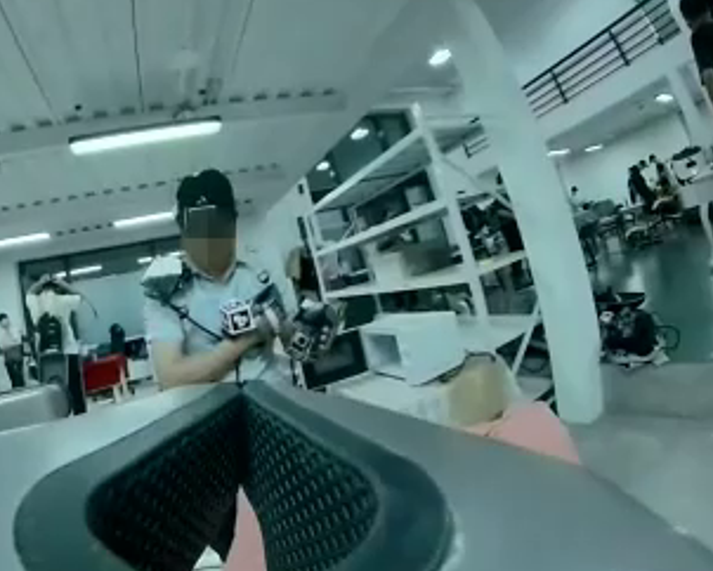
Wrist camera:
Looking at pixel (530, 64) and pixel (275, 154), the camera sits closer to pixel (275, 154).
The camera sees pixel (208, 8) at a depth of 1.52 m.
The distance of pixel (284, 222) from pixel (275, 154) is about 1.84 m.
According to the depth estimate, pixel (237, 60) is 2.12 m from the camera.
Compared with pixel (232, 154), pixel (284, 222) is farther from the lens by 2.18 m.
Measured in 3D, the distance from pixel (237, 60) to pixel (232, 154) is 1.81 m.
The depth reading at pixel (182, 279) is 0.90 m.
